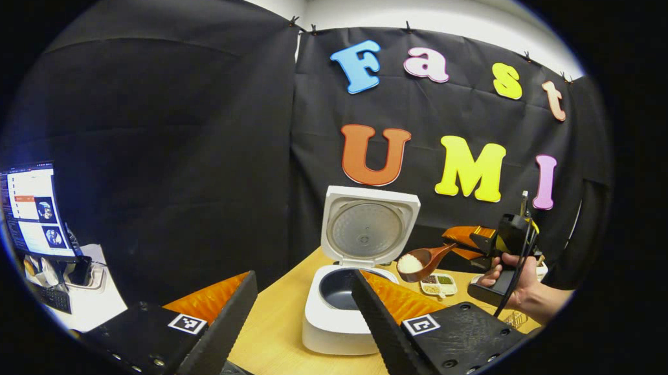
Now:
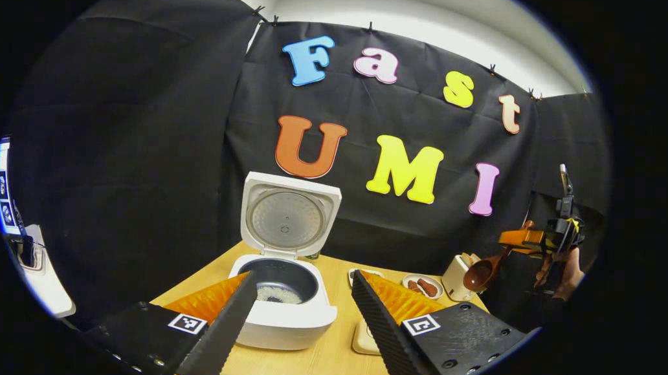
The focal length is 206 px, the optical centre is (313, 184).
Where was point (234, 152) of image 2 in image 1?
[301, 166]
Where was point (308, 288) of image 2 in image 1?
hidden
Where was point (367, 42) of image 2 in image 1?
[410, 42]
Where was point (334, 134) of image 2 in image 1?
[398, 139]
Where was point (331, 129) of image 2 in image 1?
[395, 134]
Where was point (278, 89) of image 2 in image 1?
[335, 99]
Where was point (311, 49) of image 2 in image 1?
[359, 55]
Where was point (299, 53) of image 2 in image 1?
[348, 61]
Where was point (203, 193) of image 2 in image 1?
[274, 206]
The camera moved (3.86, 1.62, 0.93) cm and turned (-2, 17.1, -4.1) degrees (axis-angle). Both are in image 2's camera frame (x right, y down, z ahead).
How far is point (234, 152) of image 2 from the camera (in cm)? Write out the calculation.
Same point in image 1: (301, 166)
Lens distortion: small
Without the rotation = (301, 166) rotated by (2, -17.1, 4.1) degrees = (238, 154)
Parallax in x = 238 − 234 = 4 px, too small to triangulate
Depth ≈ 88.3 cm
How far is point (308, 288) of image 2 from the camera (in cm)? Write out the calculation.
Same point in image 1: hidden, so can't triangulate
Depth ≈ 43.7 cm
